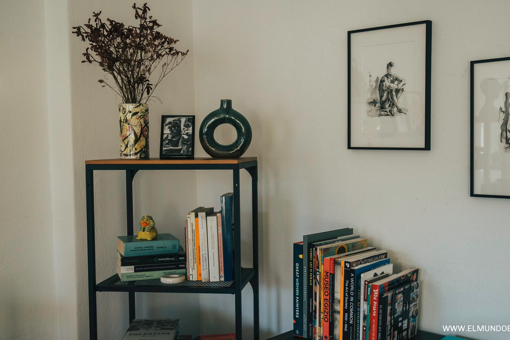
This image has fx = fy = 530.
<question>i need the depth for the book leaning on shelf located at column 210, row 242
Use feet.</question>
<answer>Maybe 5.1 ft.</answer>
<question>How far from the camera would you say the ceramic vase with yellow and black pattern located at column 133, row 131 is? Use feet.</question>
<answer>5.1 ft from the camera.</answer>
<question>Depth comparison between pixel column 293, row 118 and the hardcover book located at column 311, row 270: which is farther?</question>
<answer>The more distant is pixel column 293, row 118.</answer>
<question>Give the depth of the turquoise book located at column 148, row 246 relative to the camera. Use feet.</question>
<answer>Depth: 5.2 ft.</answer>
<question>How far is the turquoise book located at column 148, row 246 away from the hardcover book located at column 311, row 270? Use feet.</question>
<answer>roughly 1.6 ft</answer>
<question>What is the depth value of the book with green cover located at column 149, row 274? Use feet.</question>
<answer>Depth: 5.2 ft.</answer>
